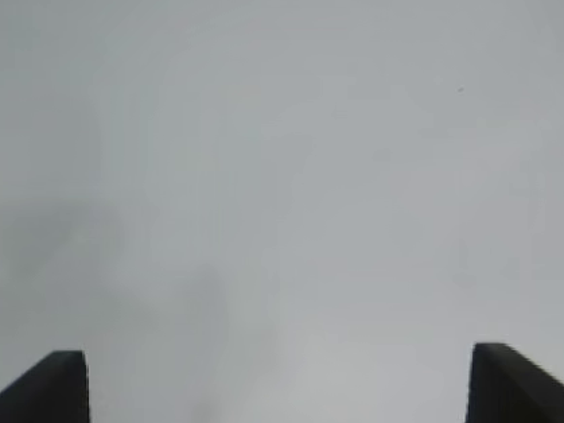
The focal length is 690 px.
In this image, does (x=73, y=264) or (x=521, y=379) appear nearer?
(x=521, y=379)

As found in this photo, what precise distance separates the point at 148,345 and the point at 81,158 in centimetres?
15.2

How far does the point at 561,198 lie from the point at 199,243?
219mm

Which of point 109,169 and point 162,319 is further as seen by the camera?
point 109,169

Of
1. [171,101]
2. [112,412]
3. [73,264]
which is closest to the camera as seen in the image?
[112,412]

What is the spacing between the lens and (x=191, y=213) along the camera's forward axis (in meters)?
0.427

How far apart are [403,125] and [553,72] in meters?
0.120

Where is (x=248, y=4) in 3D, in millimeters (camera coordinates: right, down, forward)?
(-27, -167, 560)

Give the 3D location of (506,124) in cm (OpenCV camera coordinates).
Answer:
(14.8, -5.7, 46.3)

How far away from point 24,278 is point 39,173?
8.3 centimetres

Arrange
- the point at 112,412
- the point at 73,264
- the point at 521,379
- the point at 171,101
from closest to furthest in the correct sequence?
the point at 521,379 < the point at 112,412 < the point at 73,264 < the point at 171,101

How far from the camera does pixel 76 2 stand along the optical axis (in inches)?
22.47

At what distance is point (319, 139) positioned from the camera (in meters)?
0.462

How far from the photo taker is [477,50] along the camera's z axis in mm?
512

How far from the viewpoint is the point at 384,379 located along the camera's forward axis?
355 millimetres

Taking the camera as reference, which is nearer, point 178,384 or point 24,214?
point 178,384

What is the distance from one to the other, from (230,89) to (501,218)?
207mm

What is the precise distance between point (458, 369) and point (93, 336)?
0.195 meters

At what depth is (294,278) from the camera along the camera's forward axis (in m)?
0.395

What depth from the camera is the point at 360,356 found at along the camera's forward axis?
0.364 meters

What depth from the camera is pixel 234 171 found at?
1.468ft

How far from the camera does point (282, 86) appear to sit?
496mm

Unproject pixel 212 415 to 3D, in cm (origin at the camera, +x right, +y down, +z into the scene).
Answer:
(-3.5, 10.3, 34.6)
